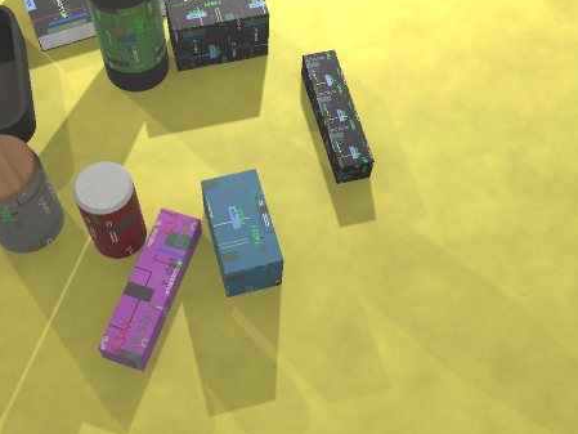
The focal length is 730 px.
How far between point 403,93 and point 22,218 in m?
0.526

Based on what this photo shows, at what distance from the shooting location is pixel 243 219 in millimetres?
823

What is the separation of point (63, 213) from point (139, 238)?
0.364 ft

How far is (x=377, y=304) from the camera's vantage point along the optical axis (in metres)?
0.858

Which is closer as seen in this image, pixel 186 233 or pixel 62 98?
pixel 186 233

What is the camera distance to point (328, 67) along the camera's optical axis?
0.970m

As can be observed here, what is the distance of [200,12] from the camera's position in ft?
3.117

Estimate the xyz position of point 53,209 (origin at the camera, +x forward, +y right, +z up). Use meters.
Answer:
(0.839, -0.276, 0.009)

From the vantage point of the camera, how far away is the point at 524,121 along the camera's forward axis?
3.251 feet

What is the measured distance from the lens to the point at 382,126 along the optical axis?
97.7cm

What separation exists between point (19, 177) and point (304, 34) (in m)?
0.473

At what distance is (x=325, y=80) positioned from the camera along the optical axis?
959mm

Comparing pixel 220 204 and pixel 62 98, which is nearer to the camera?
pixel 220 204

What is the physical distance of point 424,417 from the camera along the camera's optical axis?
798 millimetres

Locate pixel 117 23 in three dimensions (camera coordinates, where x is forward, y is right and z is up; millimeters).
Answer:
(871, -206, 233)

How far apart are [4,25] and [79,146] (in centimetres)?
23.2

